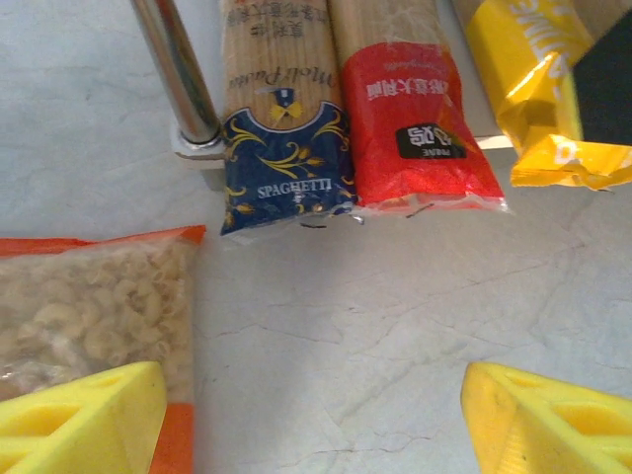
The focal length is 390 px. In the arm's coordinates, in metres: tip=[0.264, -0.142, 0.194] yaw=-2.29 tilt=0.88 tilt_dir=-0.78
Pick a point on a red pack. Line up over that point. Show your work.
Red pack: pixel (415, 129)
Spot straight below the gripper: (294, 401)
Gap right in the image ~ 0.061 m
Gap up in the image ~ 0.133 m
Image right, in the arm's axes = (cos(yaw), sin(yaw)) = (cos(-2.29), sin(-2.29)) = (-0.659, -0.752)
Image up, in the arm's axes = (-sin(yaw), cos(yaw)) = (0.752, -0.659)
Move = gap right * image right + gap up * image up = 0.061 * (-0.659, -0.752) + 0.133 * (0.752, -0.659) = (0.060, -0.134) m
Goal = tip + move = (0.264, -0.142) + (0.060, -0.134) = (0.324, -0.276) m
Distance to move = sqrt(0.060**2 + (-0.134)**2) = 0.147 m
Lined up to begin with (within 0.02 m)? 0.147 >= 0.02, so no
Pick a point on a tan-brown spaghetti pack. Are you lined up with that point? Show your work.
Tan-brown spaghetti pack: pixel (281, 118)
Spot straight below the gripper: (294, 401)
Gap right in the image ~ -0.011 m
Gap up in the image ~ 0.147 m
Image right, in the arm's axes = (cos(yaw), sin(yaw)) = (cos(-2.29), sin(-2.29)) = (-0.659, -0.752)
Image up, in the arm's axes = (-sin(yaw), cos(yaw)) = (0.752, -0.659)
Move = gap right * image right + gap up * image up = -0.011 * (-0.659, -0.752) + 0.147 * (0.752, -0.659) = (0.118, -0.089) m
Goal = tip + move = (0.264, -0.142) + (0.118, -0.089) = (0.382, -0.231) m
Distance to move = sqrt(0.118**2 + (-0.089)**2) = 0.148 m
Lined up (within 0.02 m)? 0.148 >= 0.02, so no
